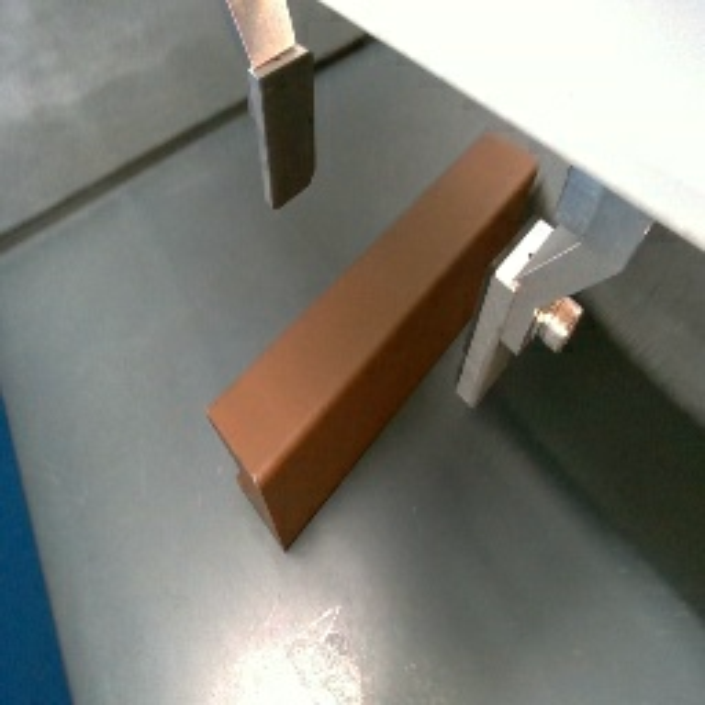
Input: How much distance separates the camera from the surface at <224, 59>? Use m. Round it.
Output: Approximately 0.28 metres.
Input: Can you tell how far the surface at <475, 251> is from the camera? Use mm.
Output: Approximately 167 millimetres.
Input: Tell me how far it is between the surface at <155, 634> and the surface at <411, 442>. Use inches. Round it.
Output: Approximately 4 inches.
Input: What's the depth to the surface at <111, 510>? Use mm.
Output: Approximately 171 millimetres.
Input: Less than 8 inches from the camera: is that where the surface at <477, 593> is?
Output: Yes.
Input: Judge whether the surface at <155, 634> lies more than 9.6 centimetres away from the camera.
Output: Yes.
